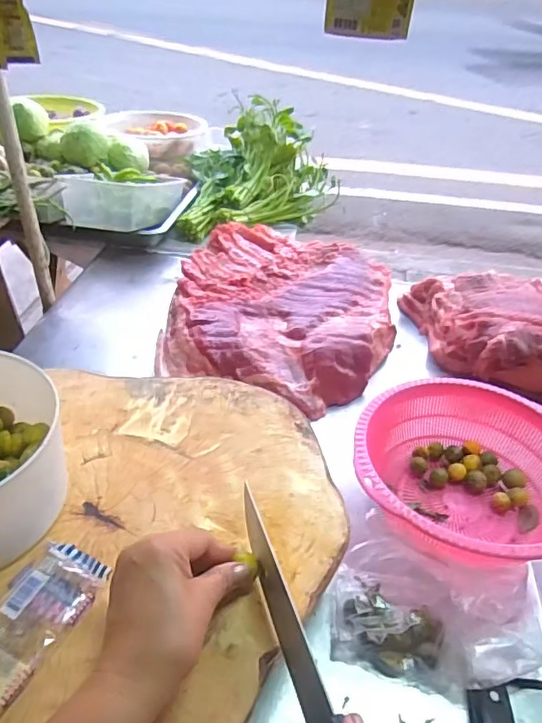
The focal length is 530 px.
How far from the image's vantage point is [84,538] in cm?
43.3

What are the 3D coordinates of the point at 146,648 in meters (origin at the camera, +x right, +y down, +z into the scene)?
(-0.072, 0.165, 0.307)

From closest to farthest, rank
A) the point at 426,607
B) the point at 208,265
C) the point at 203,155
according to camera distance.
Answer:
the point at 426,607 < the point at 208,265 < the point at 203,155

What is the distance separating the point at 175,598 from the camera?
1.095ft

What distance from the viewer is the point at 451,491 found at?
61.5 centimetres

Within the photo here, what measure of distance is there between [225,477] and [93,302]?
1.612ft

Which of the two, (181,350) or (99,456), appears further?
(181,350)

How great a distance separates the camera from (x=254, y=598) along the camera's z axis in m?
0.407

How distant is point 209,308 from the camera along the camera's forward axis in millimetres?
766

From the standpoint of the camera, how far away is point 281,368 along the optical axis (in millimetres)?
710

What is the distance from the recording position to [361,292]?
2.752 ft

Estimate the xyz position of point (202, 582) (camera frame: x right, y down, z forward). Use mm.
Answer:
(-46, 149, 360)

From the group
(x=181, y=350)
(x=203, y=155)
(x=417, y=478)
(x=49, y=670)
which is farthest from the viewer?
(x=203, y=155)

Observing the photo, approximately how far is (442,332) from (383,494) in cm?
37.1

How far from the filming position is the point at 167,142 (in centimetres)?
127.4

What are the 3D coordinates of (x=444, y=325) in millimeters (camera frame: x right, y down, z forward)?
(258, -54, 795)

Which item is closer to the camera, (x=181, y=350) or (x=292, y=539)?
(x=292, y=539)

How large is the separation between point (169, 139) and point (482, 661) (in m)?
1.212

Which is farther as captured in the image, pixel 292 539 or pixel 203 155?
pixel 203 155

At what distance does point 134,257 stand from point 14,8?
1.442 feet

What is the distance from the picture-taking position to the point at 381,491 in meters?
0.507

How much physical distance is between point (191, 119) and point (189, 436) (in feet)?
3.600

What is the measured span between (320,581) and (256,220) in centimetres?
76.2
